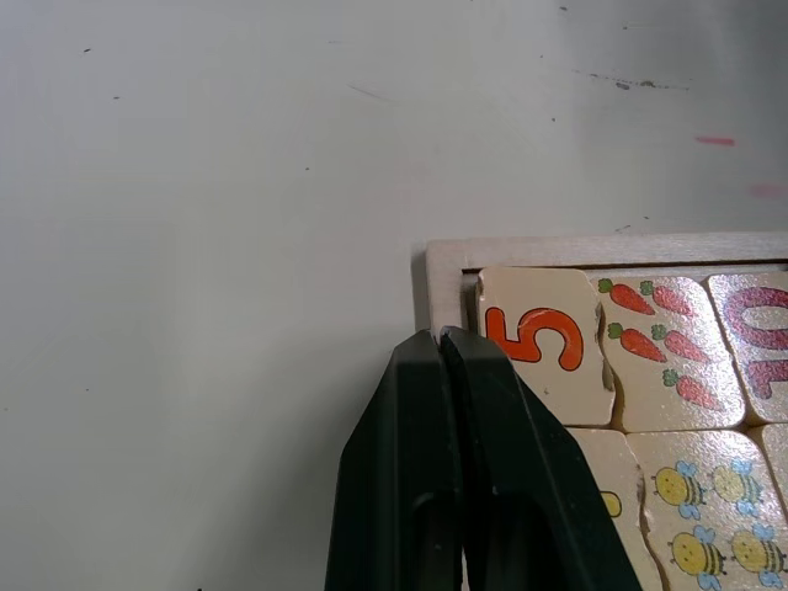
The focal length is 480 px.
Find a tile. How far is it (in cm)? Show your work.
Location: (663, 345)
Edges: (605, 356), (726, 348)
Span in pixels = √((726 - 605)² + (356 - 348)²) = 121 px
Physical span ≈ 2.8 cm
Distance = focal length × physical span / span in pixels = 480 × 2.8 / 121 = 11.1 cm
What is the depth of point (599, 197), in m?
0.129
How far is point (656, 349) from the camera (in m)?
0.107
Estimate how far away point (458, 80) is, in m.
0.145
